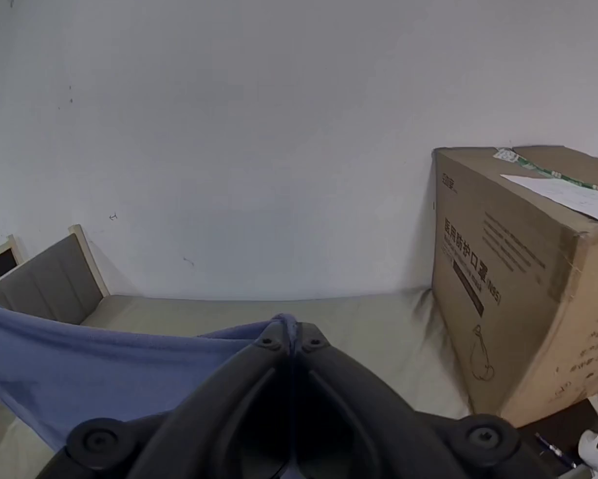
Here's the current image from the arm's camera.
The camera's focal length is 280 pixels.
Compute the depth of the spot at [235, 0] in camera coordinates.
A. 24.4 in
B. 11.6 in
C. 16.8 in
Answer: A.
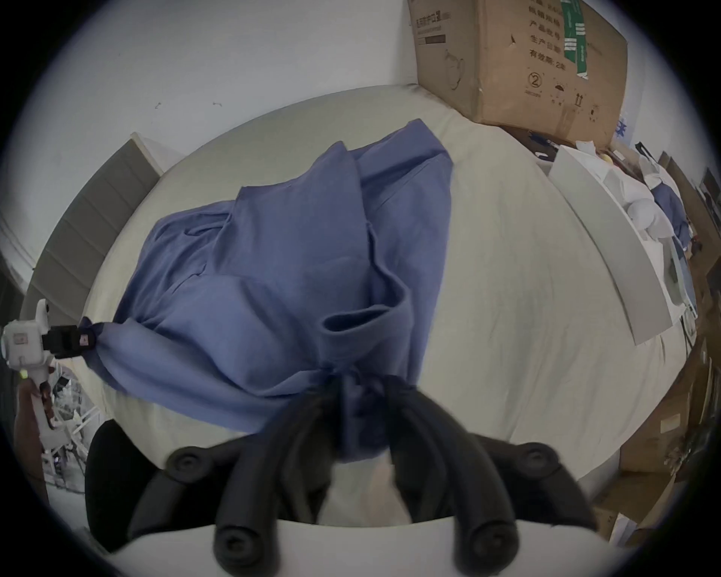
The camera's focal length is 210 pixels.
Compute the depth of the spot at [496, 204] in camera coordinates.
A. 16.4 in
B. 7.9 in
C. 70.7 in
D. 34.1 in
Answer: B.
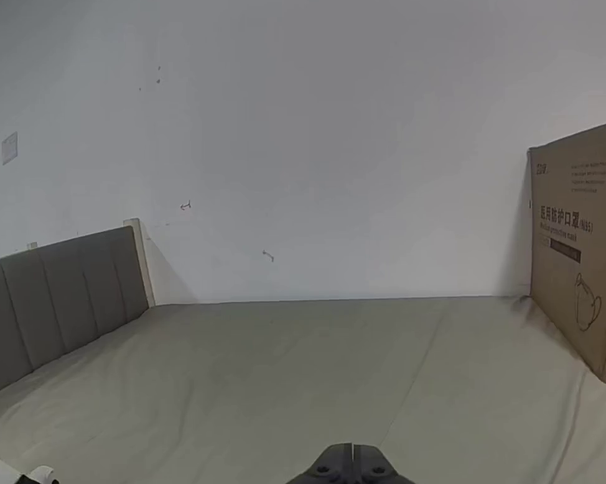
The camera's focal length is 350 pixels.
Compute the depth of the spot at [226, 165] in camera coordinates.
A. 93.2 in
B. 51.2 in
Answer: B.
